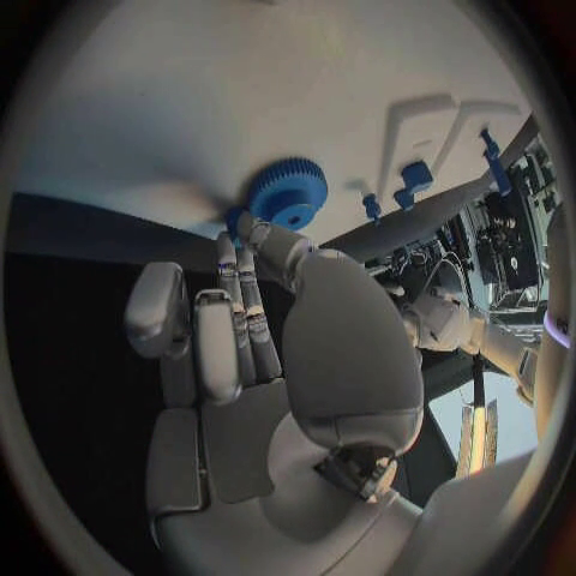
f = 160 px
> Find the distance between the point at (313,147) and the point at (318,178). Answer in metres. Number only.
0.017
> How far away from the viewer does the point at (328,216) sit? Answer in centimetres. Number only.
17.1
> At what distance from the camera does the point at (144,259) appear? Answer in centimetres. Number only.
12.3
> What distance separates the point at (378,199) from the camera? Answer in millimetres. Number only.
154
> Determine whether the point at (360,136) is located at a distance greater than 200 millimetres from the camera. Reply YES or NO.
NO.
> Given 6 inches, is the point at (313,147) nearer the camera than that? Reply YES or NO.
YES.
